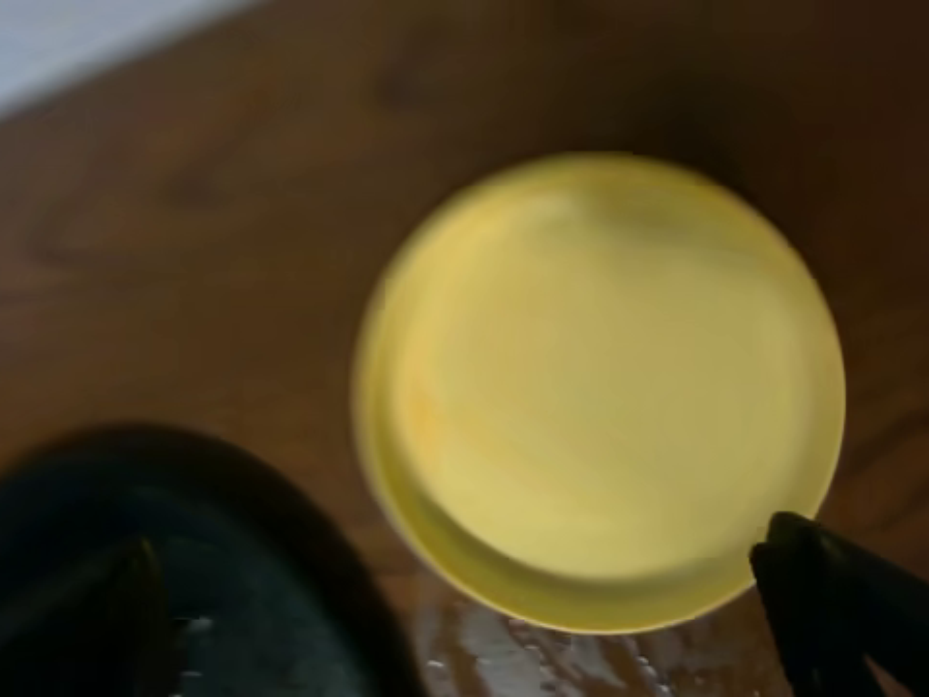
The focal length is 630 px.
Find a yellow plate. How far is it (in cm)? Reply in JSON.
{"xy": [599, 374], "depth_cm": 26.9}
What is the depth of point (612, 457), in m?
0.26
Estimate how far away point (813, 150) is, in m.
0.26
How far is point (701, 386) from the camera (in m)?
0.26
